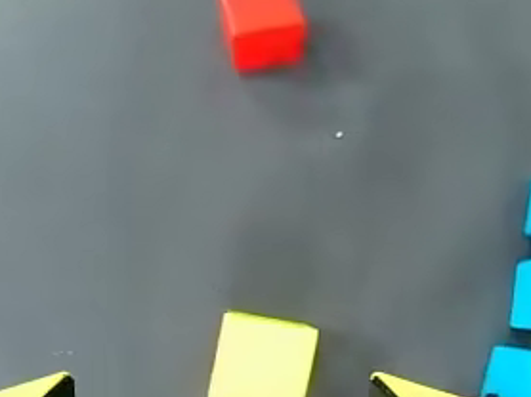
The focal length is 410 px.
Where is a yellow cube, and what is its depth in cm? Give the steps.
Pixel: (264, 355)
Edges: (216, 357), (310, 375)
Apparent size = sqrt((310 - 216)**2 + (375 - 357)**2) = 96 px
True size ~ 3.0 cm
Depth = focal length * true size / apparent size = 410 * 3.0 / 96 = 12.8 cm
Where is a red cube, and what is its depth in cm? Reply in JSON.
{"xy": [258, 4], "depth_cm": 14.0}
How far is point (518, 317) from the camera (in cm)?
14.2
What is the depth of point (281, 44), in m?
0.15
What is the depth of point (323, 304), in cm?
15.1
